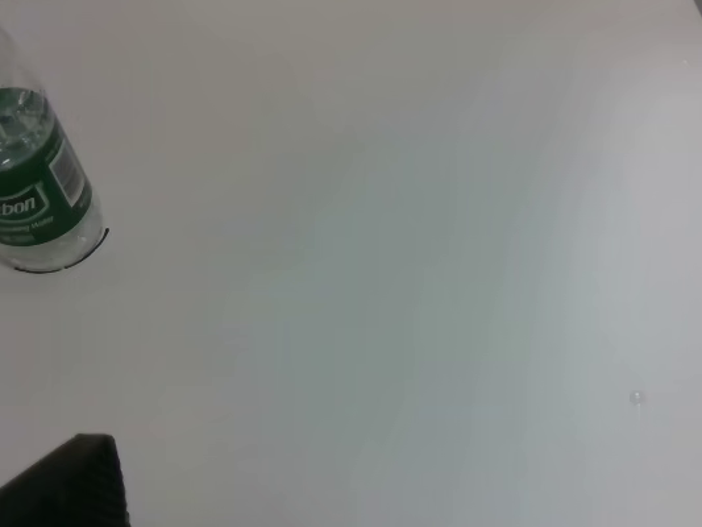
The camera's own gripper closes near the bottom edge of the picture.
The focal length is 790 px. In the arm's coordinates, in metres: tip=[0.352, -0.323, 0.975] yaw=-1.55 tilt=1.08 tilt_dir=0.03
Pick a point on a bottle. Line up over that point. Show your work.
Bottle: at (36, 196)
Spot straight below the gripper: below the image
Offset right in the image ≈ -0.190 m
Offset up in the image ≈ 0.237 m
Image right, in the arm's axes = (cos(yaw), sin(yaw)) = (cos(-1.55), sin(-1.55)) = (0.021, -1.000)
Image up, in the arm's axes = (-sin(yaw), cos(yaw)) = (1.000, 0.021)
Move = offset right * image right + offset up * image up = -0.190 * (0.021, -1.000) + 0.237 * (1.000, 0.021) = (0.233, 0.195) m
New position = tip + move = (0.352, -0.323) + (0.233, 0.195) = (0.585, -0.128) m
Length of the move = sqrt(0.233^2 + 0.195^2) = 0.304 m
Already lined up (within 0.02 m)? 0.304 >= 0.02, so no
